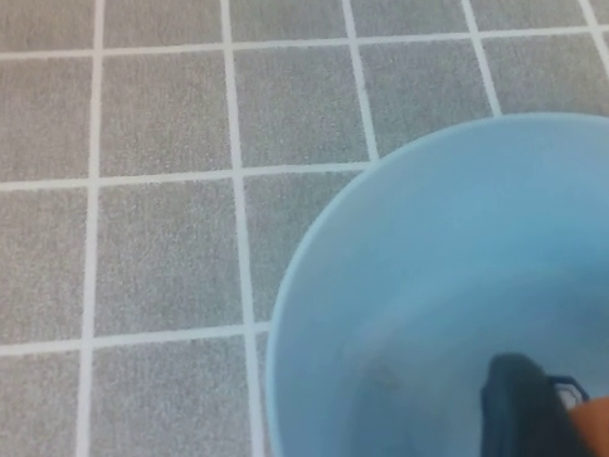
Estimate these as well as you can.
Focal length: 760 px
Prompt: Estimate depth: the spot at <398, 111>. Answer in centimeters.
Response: 22.3 centimeters

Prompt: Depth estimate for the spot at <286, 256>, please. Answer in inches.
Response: 7.7 inches

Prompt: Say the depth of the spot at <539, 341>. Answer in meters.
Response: 0.184 meters

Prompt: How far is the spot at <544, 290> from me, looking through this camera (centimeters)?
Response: 19.0 centimeters

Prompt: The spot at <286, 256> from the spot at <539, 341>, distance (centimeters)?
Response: 6.7 centimeters

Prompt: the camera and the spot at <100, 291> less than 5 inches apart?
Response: no

